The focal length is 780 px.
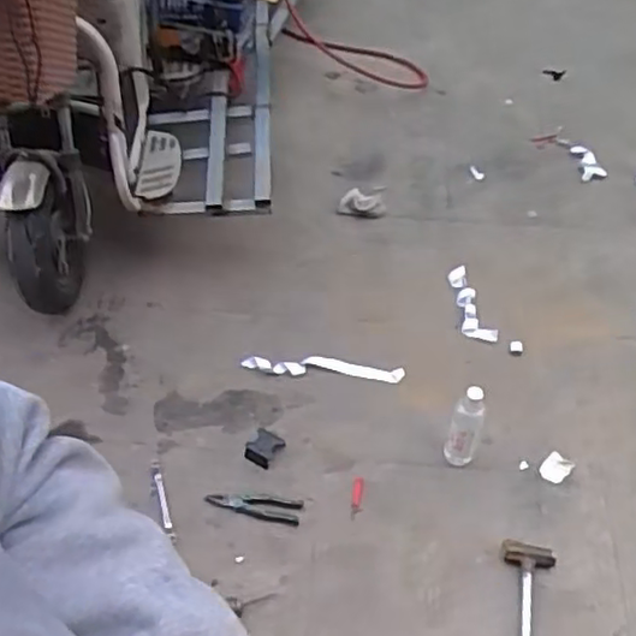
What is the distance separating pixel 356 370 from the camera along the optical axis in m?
1.692

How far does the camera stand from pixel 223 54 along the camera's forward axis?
2040 mm

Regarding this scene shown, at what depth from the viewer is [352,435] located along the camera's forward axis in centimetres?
160.3

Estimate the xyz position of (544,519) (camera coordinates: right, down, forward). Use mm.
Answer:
(430, 385, 1464)

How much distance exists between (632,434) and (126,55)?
1396 millimetres

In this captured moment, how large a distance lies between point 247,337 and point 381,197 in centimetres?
52.2

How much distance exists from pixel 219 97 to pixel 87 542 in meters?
1.768

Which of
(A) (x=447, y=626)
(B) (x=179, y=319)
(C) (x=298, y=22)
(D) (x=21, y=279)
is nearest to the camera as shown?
(A) (x=447, y=626)

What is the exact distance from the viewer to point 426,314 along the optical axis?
5.780 ft

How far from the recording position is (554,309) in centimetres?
179.0

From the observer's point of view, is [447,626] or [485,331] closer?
[447,626]

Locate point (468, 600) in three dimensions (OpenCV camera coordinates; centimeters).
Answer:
(27.3, 51.3, 139.3)

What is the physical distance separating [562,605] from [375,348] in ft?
2.110

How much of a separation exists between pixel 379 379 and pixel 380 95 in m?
0.960

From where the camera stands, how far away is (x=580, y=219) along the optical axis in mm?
1968

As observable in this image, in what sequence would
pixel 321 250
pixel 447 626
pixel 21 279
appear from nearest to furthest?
pixel 447 626, pixel 21 279, pixel 321 250

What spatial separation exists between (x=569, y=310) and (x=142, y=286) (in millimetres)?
991

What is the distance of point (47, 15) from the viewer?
135.1 cm

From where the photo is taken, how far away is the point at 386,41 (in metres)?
2.473

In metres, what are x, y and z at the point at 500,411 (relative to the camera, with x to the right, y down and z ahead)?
(0.388, 0.199, 1.643)

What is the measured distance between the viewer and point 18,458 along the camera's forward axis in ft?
1.238

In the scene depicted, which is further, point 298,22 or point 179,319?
point 298,22

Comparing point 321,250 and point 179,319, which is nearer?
point 179,319
